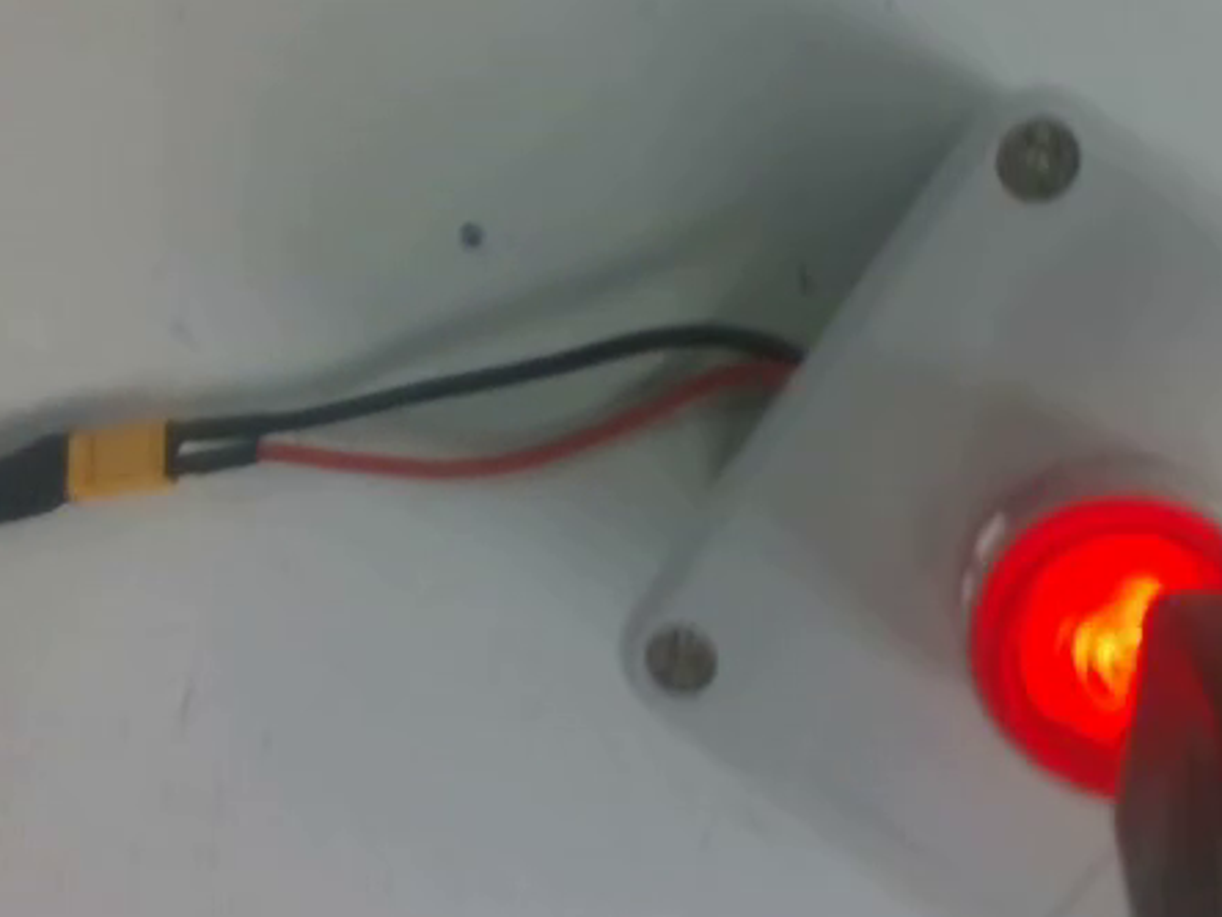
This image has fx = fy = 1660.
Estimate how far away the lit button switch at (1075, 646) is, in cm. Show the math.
Actual size ≈ 2.6 cm
Opposite edges: (1004, 735), (1190, 506)
Apparent size = √((1190 − 1004)² + (735 − 506)²) = 295 px
Distance = focal length × actual size ÷ apparent size = 1660 × 2.6 ÷ 295 = 14.6 cm
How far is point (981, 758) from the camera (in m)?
0.166
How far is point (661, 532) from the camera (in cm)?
23.9
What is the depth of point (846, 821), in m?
0.171
